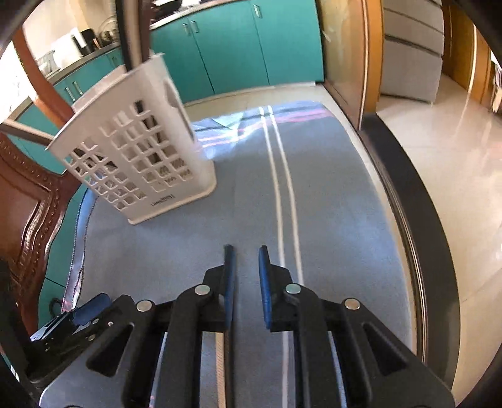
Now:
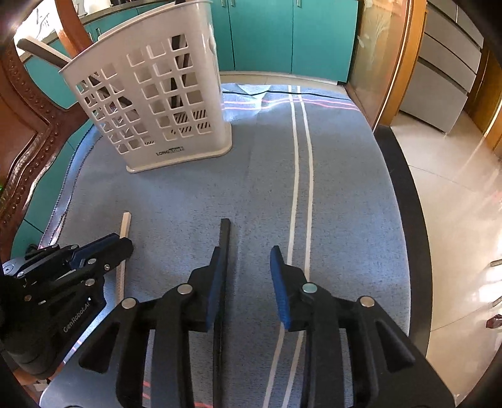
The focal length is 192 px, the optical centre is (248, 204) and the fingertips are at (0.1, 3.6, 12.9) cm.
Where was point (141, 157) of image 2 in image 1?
[138, 210]
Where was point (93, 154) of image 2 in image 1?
[95, 213]
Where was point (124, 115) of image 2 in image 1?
[113, 178]
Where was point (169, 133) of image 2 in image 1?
[157, 186]
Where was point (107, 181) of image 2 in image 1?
[113, 235]
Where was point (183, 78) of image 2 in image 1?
[156, 137]
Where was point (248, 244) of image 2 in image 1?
[244, 270]
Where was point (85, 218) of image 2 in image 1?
[100, 271]
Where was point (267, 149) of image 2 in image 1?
[247, 179]
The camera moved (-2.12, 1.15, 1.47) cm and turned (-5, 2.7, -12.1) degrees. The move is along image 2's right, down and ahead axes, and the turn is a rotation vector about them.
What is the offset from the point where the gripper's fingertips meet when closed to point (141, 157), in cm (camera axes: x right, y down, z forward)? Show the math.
Same point in image 1: (138, 210)
Lens distortion: large, but it mostly cancels out here
Corrected for the turn = (138, 210) rotated by (5, -2.7, 12.1) degrees = (128, 168)
Disparity in x = 128 - 141 = -13 px
Pixels from centre = 128 - 248 = -120 px
Depth = (focal length × move right - pixels from centre × move ahead) / disparity = (192 × (-2.12) - (-120) × 1.47) / (-13) = (-407.04 - (-176.4)) / (-13) = -230.64 / (-13) = 17.7 cm
Right of the camera ≈ -11.4 cm
Down from the camera ≈ -5.0 cm
From the fingertips = (right, down, depth) - fingertips = (-11.4, -5.0, 17.7) - (0.1, 3.6, 12.9) = (-11.5, -8.6, 4.8) cm
Between the fingers? no
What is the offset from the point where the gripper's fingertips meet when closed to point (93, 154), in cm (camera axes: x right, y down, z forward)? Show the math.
Same point in image 1: (95, 213)
Lens distortion: too large to triangulate
Depth by eye ≈ 20.2 cm
Right of the camera ≈ -22.4 cm
Down from the camera ≈ -7.2 cm
From the fingertips = (right, down, depth) - fingertips = (-22.4, -7.2, 20.2) - (0.1, 3.6, 12.9) = (-22.5, -10.8, 7.3) cm
Between the fingers? no
